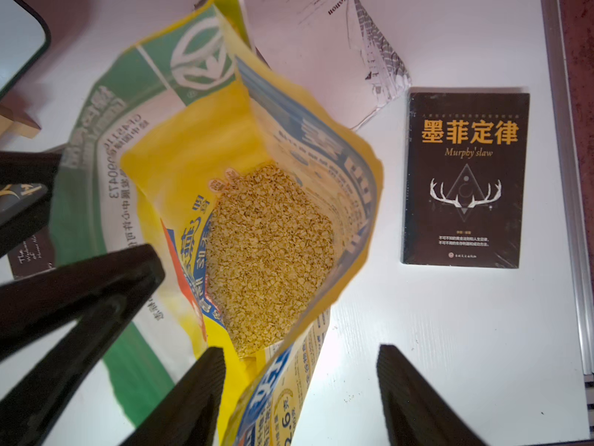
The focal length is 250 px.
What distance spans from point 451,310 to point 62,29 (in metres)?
0.66

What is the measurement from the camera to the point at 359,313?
0.35 m

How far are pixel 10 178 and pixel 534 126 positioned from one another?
48.2 centimetres

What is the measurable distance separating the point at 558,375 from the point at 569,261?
14.3 cm

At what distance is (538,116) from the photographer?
0.32 m

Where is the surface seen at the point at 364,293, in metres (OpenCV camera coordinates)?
(0.094, 0.090, 0.349)

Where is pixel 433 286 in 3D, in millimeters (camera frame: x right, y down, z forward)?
(186, 80, 342)

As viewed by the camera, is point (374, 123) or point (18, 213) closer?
point (18, 213)

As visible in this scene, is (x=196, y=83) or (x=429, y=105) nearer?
(x=196, y=83)

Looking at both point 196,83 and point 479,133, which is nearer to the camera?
point 196,83

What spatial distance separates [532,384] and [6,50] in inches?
30.06

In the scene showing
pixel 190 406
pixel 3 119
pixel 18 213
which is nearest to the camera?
pixel 190 406

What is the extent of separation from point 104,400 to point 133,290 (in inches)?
17.65

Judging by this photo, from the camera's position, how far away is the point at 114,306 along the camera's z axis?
71 mm

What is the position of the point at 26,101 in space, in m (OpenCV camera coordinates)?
(-0.392, -0.164, 0.360)

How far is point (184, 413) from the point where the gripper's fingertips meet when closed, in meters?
0.04

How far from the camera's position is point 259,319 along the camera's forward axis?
10.33 inches

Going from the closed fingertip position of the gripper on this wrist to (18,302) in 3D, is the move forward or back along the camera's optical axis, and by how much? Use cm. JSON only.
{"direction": "back", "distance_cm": 4.5}

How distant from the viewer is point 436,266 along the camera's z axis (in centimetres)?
33.1

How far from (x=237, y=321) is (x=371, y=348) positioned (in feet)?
0.65

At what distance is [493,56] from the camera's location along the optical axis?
325 mm

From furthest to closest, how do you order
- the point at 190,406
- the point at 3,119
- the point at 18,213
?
1. the point at 3,119
2. the point at 18,213
3. the point at 190,406

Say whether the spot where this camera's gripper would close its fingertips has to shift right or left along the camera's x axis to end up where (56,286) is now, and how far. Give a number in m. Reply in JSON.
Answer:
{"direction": "left", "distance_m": 0.055}

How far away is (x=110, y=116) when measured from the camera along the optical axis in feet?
0.33

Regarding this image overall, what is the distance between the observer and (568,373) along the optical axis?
33.8 cm

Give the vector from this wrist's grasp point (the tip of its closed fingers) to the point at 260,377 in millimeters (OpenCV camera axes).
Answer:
(-16, 8, 4)

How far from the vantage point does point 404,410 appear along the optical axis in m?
0.08
